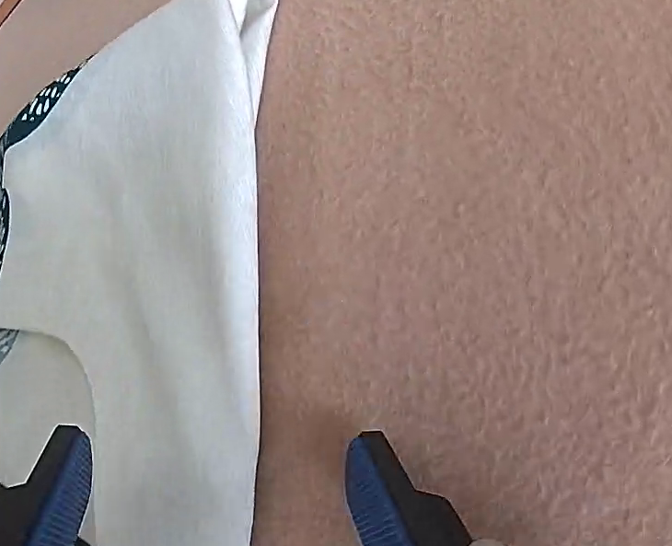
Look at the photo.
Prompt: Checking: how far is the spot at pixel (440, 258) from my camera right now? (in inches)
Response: 4.9

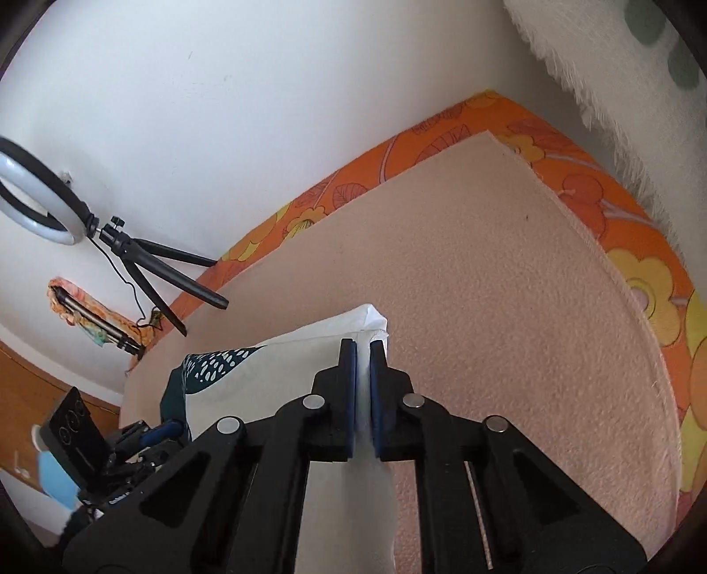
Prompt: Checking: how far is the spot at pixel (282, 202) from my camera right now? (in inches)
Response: 13.6

